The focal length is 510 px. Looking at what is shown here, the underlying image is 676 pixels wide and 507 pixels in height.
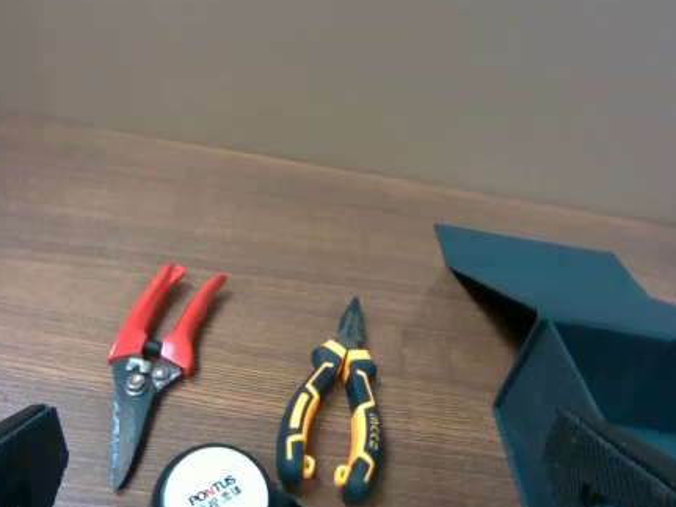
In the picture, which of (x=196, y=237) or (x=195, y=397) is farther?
(x=196, y=237)

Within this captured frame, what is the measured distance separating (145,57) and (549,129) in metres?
0.47

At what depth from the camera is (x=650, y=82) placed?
569 mm

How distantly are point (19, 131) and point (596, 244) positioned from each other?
0.66 m

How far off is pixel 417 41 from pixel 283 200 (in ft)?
0.73

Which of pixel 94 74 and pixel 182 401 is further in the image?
pixel 94 74

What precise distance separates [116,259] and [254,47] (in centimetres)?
28.9

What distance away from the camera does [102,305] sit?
1.138 ft

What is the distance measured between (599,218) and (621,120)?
11.9 cm

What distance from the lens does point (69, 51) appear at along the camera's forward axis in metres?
0.55

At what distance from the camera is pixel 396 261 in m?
0.47

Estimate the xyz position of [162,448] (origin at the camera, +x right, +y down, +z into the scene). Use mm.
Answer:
(-94, 104, 267)

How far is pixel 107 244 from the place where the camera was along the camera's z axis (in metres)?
0.41

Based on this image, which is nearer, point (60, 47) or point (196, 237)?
point (196, 237)

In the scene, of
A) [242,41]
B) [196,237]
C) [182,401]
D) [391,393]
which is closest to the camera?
[182,401]

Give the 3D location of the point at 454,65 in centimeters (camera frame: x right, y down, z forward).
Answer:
(12.5, -20.5, 55.9)

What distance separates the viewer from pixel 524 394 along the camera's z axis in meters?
0.31

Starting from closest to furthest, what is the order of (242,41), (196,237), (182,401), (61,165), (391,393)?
(182,401) → (391,393) → (196,237) → (61,165) → (242,41)

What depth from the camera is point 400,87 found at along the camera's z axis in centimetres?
57.2

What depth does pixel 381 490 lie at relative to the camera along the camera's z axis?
0.901 feet

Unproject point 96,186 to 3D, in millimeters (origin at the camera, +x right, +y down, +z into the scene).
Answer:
(-235, -66, 481)

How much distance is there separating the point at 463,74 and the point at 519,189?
0.17m

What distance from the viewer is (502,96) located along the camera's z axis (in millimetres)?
578
